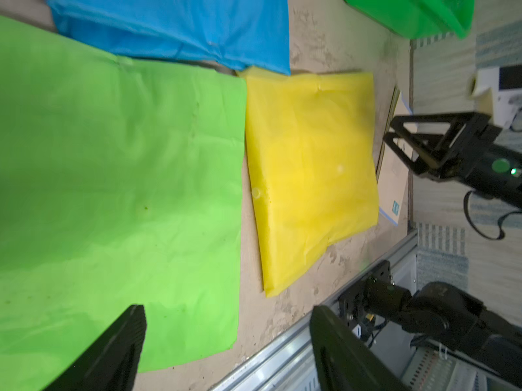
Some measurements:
What does the arm have to do, in the gripper's frame, to bring its fingertips to the lime green raincoat at (78, 170)? Roughly is fine.
You'd move 10 centimetres to the left, 4 centimetres up and 7 centimetres forward.

